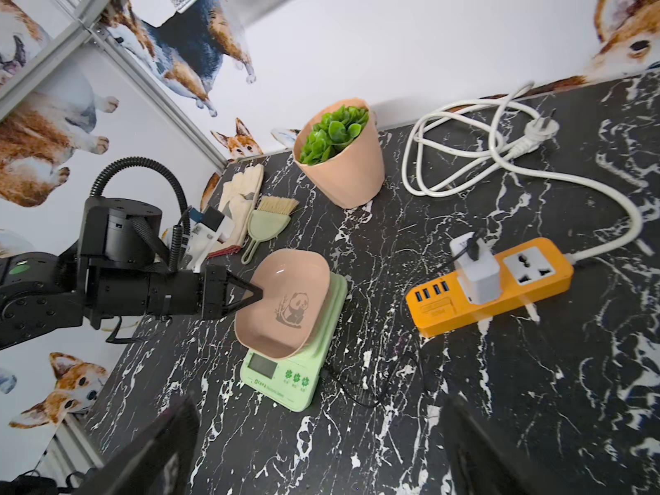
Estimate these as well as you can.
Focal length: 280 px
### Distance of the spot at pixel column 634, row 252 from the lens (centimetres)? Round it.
29 cm.

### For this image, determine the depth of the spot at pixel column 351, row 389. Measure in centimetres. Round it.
35 cm.

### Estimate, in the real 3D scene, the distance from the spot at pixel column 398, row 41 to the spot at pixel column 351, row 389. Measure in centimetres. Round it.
51 cm.

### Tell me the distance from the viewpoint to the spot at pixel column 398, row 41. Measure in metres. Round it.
0.47 m.

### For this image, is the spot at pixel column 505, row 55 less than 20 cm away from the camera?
No.

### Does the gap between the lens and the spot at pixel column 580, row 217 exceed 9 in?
Yes.

